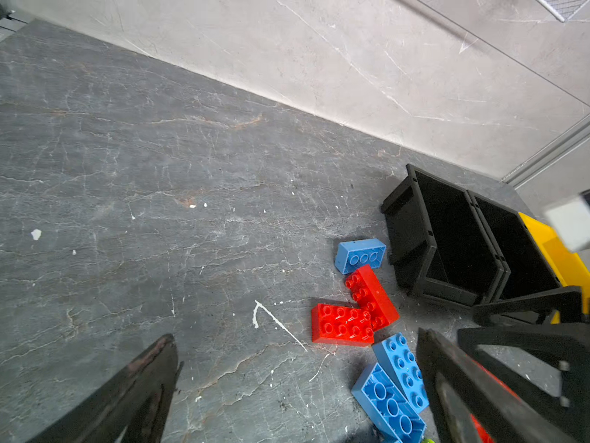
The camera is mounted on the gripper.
If every pixel's y were replaced by height minus y, which side would the blue lego near column 396, row 359 land on, left or right?
=> Right.
A person stands in front of the camera, facing it. Which of their hands, right or left, is nearer to the blue lego near column 396, row 359?
=> Left.
